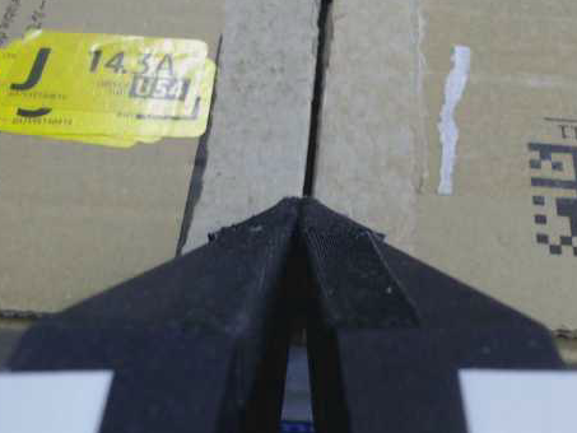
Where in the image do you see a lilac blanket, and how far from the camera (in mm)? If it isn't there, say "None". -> None
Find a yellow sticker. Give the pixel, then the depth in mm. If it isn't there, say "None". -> 92,83, 197 mm
